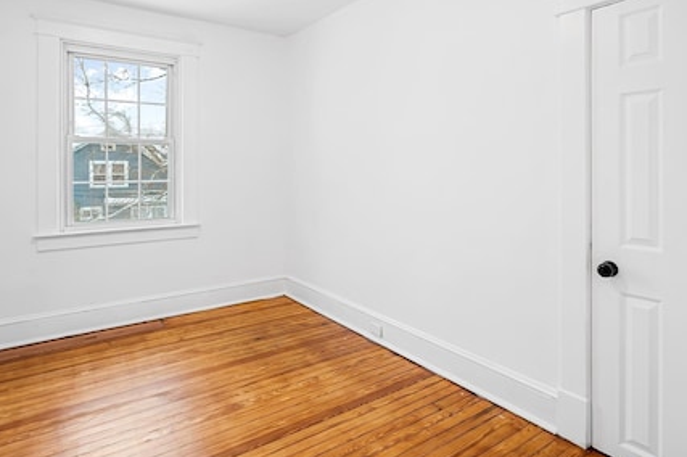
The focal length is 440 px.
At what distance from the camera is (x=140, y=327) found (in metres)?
3.93

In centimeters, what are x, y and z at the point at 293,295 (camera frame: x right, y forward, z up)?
(-53, 479, -70)

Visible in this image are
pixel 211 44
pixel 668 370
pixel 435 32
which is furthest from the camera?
pixel 211 44

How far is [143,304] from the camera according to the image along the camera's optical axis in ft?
13.3

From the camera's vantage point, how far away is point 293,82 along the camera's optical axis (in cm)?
457

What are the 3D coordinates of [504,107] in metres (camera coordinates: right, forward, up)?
(0.92, 2.49, 0.70)

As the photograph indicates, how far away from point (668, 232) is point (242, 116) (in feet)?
12.3

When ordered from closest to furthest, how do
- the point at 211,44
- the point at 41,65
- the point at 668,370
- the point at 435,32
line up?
1. the point at 668,370
2. the point at 435,32
3. the point at 41,65
4. the point at 211,44

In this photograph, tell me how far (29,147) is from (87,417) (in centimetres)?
221

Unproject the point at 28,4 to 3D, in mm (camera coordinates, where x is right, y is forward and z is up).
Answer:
(-2444, 3357, 1746)

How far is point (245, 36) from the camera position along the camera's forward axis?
14.5 feet

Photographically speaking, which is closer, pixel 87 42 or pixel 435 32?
pixel 435 32

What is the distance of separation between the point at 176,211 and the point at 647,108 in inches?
151

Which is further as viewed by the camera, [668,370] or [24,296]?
[24,296]

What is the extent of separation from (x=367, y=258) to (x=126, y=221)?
225 cm

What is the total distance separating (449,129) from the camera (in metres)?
2.84

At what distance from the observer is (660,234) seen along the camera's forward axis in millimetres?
1913

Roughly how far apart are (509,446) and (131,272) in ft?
10.9

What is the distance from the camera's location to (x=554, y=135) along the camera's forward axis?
2.26m

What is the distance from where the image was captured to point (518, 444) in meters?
2.26

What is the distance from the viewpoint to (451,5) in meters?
2.76

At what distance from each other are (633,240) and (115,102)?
4.06 meters

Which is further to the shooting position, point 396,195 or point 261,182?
point 261,182
